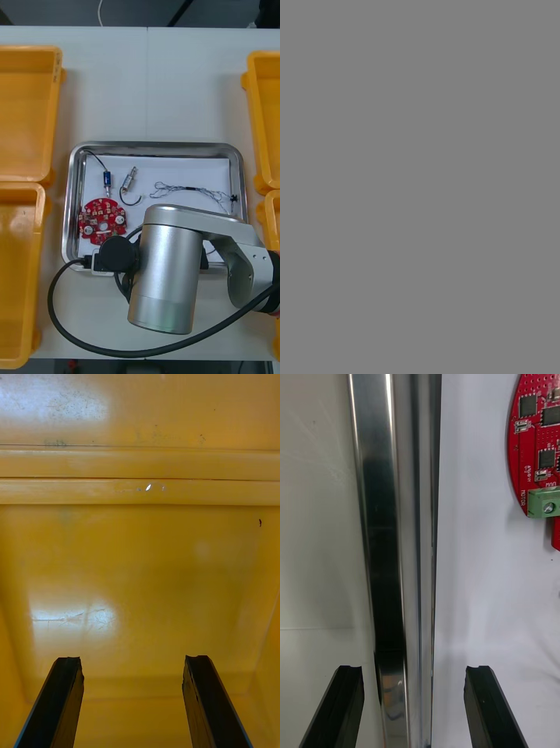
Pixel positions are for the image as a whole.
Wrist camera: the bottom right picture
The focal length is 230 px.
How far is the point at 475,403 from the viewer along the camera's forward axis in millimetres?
79

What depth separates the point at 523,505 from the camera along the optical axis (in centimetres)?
9.1

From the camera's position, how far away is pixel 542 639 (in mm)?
116

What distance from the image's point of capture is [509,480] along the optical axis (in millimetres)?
89

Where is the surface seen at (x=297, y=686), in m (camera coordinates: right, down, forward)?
(-0.065, 0.070, 0.127)

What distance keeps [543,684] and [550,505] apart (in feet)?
0.343

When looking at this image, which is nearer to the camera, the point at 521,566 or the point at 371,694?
the point at 521,566

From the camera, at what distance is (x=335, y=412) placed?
8.1cm

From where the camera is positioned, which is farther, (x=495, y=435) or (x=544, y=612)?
(x=544, y=612)

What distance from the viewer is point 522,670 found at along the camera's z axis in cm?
12.4

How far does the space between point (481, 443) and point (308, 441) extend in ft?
0.210

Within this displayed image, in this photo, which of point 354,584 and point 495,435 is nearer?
point 495,435

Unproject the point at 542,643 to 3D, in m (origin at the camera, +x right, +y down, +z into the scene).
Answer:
(0.065, 0.043, 0.117)

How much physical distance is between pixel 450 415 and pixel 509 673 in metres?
0.127

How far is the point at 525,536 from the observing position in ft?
0.319

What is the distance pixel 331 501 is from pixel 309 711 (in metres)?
0.123

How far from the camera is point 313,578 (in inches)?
4.08
